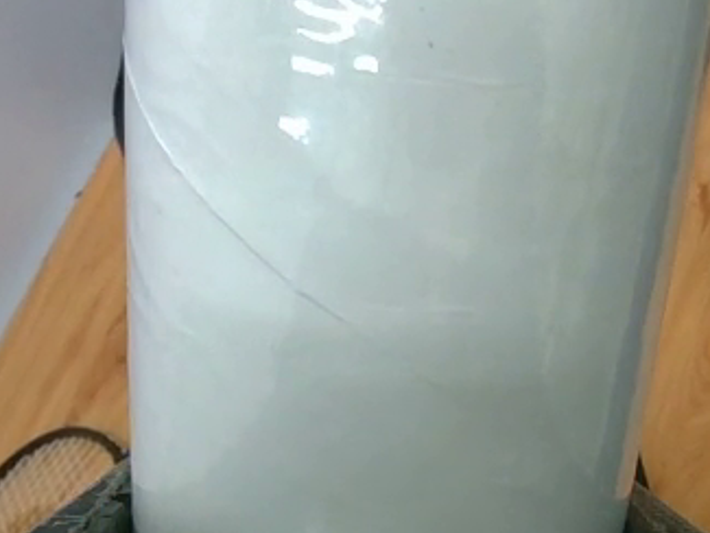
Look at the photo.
1. Does the camera see the surface at (210,433) from a shorter distance than the surface at (29,154)? Write 1 for yes and 0 for no.
1
2. Between the surface at (40,444) and the surface at (379,112), which is at greater depth?
surface at (40,444)
3. Checking: how far is the surface at (676,105) from my camera right now? Use cm. Just the number.
9.1
4. How much distance separates the camera from the surface at (313,105)? Use cm. Just the number.
8.4
5. Find the depth of the surface at (149,337). Use cm. Just the number.
10.2
